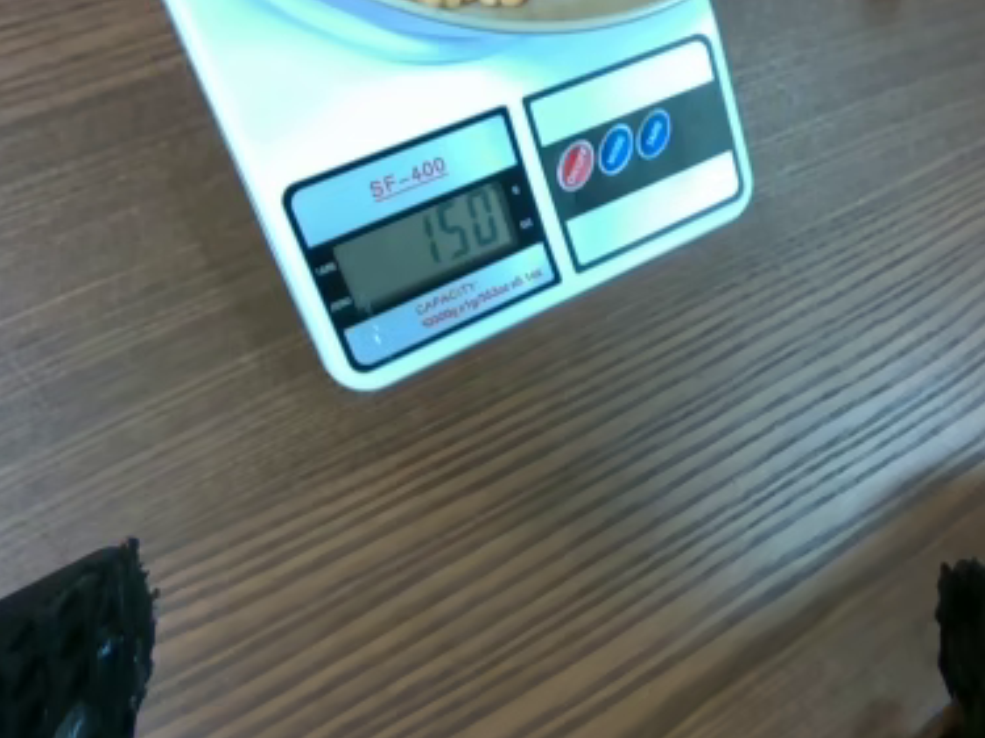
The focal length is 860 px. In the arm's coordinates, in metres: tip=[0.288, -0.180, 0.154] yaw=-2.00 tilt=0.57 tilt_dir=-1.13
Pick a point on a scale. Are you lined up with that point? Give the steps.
Scale: pixel (479, 169)
Where the gripper would land: (343, 395)
Offset right in the picture: about 0.035 m
Offset up in the picture: about 0.066 m
Picture right, in the arm's axes = (cos(yaw), sin(yaw)) = (cos(-2.00), sin(-2.00)) = (-0.416, -0.909)
Picture up, in the arm's axes = (-sin(yaw), cos(yaw)) = (0.909, -0.416)
Move = offset right * picture right + offset up * picture up = 0.035 * (-0.416, -0.909) + 0.066 * (0.909, -0.416) = (0.045, -0.059) m
Target = tip + move = (0.288, -0.180) + (0.045, -0.059) = (0.333, -0.239) m
Length of the move = sqrt(0.045^2 + (-0.059)^2) = 0.074 m
Lined up (within 0.02 m)? 0.074 >= 0.02, so no
